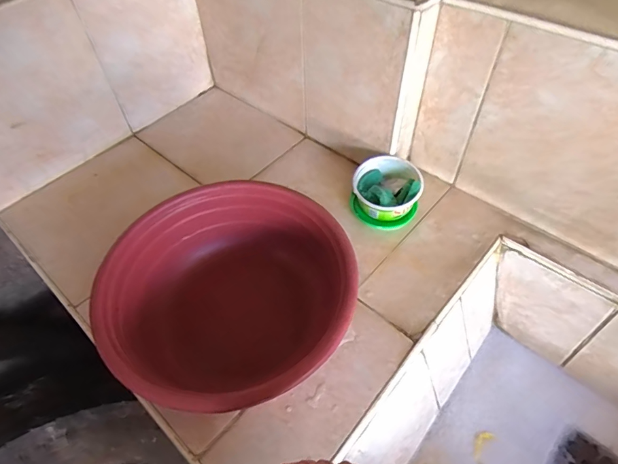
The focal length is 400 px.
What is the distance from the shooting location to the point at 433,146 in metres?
0.731

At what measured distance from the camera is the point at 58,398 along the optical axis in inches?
28.81

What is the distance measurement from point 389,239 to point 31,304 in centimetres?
86.3

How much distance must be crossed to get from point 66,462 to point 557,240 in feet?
2.997

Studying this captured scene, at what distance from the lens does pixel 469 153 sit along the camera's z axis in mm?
686

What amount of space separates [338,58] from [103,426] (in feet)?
2.563

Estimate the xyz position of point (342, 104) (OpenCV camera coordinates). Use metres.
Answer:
(0.061, -0.231, 0.733)

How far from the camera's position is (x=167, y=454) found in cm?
83.9

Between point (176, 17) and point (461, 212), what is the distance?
0.693 m

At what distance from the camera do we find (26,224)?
746 millimetres

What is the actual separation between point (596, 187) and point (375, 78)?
353 mm

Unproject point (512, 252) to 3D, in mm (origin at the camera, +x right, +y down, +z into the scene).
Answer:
(339, 33, 680)

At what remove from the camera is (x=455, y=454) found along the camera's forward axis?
0.633 metres

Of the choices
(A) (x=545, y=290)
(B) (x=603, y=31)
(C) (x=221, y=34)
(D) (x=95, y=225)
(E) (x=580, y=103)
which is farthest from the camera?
(C) (x=221, y=34)

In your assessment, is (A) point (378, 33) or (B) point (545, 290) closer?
(A) point (378, 33)

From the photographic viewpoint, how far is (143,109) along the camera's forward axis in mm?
887

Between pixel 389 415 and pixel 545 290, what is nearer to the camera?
pixel 389 415

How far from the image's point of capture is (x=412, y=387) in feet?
1.872

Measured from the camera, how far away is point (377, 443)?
1.765ft

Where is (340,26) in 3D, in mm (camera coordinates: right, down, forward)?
(48, -316, 623)

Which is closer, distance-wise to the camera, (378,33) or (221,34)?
(378,33)

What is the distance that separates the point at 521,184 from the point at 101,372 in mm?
863

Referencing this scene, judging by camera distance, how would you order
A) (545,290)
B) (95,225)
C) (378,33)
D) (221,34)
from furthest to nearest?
(221,34), (95,225), (545,290), (378,33)
